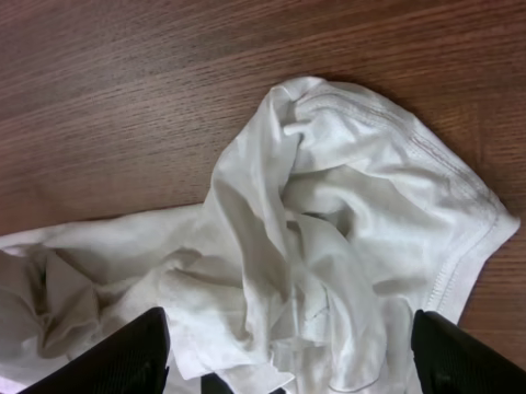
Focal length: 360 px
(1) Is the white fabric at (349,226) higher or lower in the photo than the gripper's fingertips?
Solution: Higher.
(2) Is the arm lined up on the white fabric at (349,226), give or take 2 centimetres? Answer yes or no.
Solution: No.
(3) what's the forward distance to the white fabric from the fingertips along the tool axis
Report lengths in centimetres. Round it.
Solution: 10
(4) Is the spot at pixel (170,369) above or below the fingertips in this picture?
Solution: Below.
